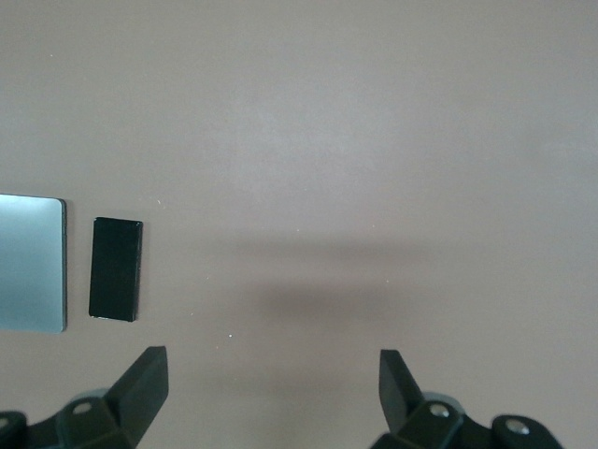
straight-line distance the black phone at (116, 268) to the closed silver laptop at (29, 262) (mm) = 135
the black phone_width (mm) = 74
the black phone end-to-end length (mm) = 157
